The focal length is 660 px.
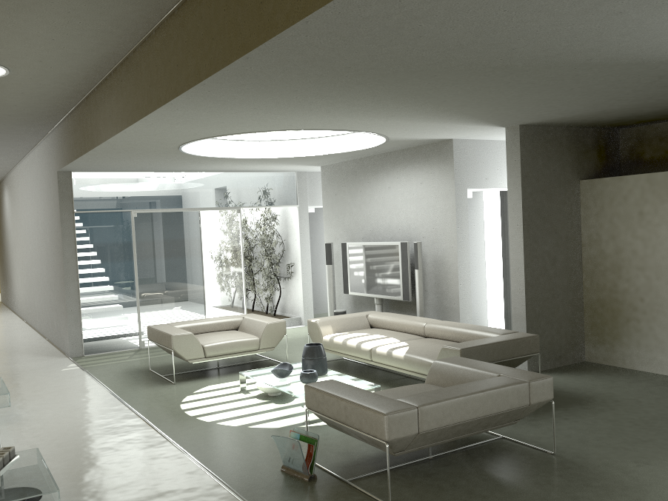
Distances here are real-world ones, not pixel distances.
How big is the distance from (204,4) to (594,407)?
15.1 ft

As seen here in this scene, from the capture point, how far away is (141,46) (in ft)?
17.8

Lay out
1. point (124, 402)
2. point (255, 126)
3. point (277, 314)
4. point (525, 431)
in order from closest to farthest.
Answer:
point (525, 431) < point (255, 126) < point (124, 402) < point (277, 314)

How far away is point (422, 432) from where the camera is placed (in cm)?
407

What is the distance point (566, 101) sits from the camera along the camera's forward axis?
5.83m

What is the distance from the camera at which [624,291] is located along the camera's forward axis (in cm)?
721

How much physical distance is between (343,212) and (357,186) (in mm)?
536

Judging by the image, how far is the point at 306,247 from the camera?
452 inches

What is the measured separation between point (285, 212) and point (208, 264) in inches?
77.5

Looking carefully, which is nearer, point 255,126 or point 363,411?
point 363,411

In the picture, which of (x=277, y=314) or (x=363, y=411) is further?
(x=277, y=314)

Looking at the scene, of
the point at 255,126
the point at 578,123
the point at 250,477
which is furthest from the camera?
the point at 578,123

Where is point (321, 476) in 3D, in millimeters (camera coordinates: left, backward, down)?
(84, -4476, 1553)

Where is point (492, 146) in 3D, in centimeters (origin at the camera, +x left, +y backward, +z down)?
(-199, -833, -131)

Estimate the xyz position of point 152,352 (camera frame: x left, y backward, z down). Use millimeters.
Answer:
(2667, -9553, 1499)

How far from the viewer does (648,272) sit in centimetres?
697

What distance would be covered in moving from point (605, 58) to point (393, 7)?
192 cm

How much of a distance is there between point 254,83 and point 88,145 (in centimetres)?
374

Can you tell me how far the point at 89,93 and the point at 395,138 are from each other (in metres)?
3.43

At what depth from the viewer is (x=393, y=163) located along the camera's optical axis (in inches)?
355

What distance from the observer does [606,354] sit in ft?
24.4

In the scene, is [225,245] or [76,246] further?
[225,245]

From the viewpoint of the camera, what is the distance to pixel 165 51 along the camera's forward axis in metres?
4.90
